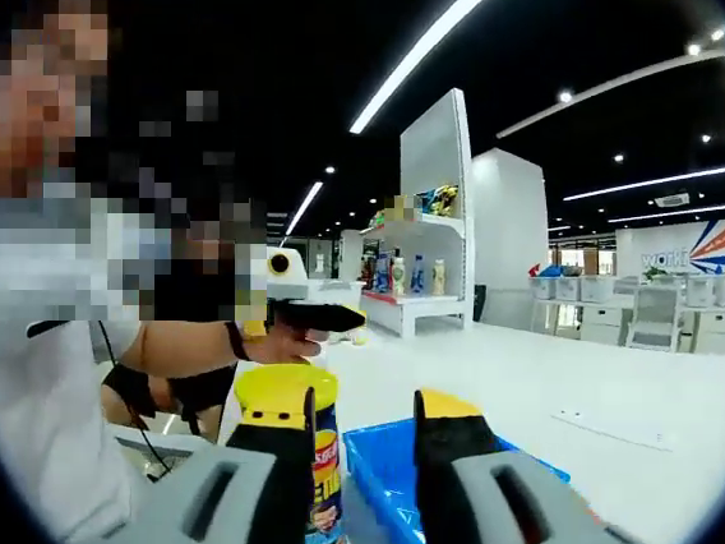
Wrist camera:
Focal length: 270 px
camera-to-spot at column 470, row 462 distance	0.05 m
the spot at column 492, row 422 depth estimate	0.40 m
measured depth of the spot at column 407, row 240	1.62 m
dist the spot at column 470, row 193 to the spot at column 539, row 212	2.45 m
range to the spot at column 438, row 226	1.22 m
